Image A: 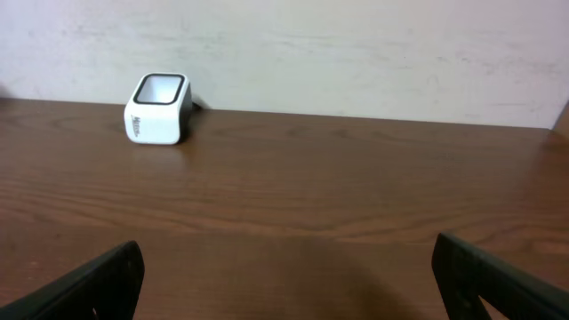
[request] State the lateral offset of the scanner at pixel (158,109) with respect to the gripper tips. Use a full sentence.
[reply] The sideways correction needed to align the end effector with the scanner at pixel (158,109) is 19.8 centimeters left.
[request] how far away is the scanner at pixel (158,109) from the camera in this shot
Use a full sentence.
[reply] The z-distance from the camera to the scanner at pixel (158,109) is 45.2 centimeters.
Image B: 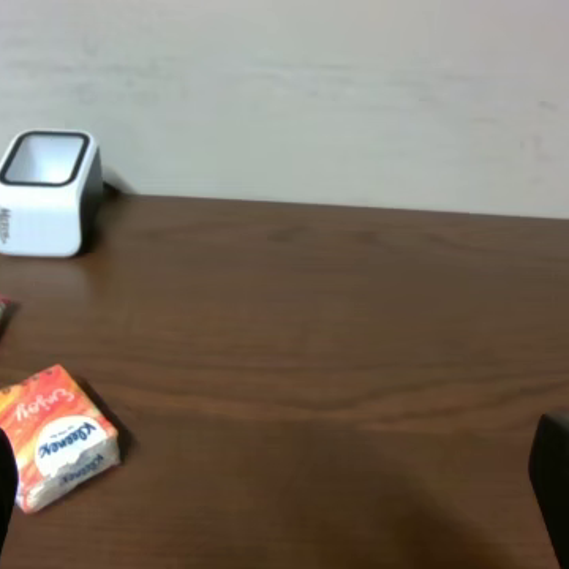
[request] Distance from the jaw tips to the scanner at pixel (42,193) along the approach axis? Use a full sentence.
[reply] Along where the gripper points, the separation between its tips and the scanner at pixel (42,193) is 37.2 centimeters.
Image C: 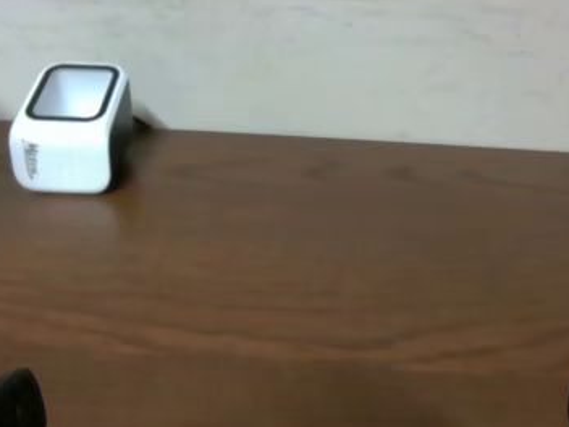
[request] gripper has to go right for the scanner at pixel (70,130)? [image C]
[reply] no
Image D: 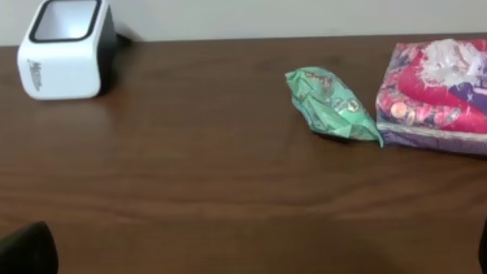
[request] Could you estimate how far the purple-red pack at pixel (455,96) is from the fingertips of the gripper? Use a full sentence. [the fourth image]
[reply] Distance from the claw tips to the purple-red pack at pixel (455,96) is estimated at 31.6 centimeters.
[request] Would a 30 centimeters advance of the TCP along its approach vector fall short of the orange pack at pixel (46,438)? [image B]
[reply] no
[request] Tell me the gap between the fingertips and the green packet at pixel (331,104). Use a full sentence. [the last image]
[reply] Measured from the fingertips, the green packet at pixel (331,104) is 30.8 centimeters away.
